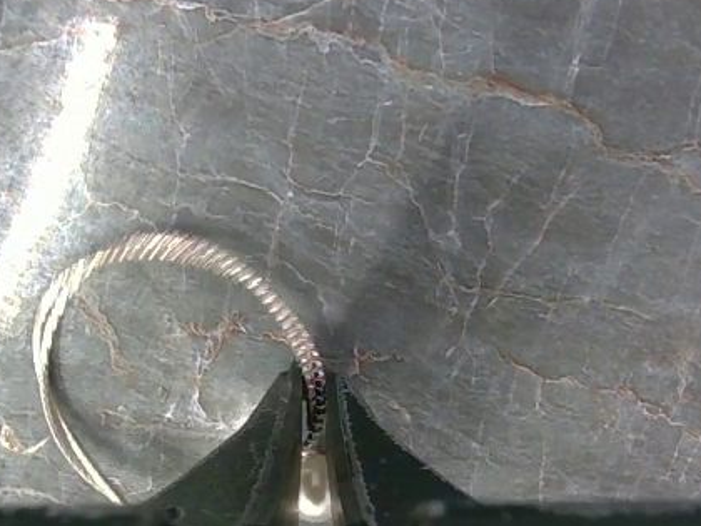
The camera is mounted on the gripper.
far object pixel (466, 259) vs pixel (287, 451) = Pixel (466, 259).
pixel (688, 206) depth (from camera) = 13.9cm.
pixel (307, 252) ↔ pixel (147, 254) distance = 3.5cm.
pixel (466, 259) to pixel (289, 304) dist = 4.0cm.
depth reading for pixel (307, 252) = 14.1cm.
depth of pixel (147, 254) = 14.0cm.
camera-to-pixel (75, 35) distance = 12.7cm.
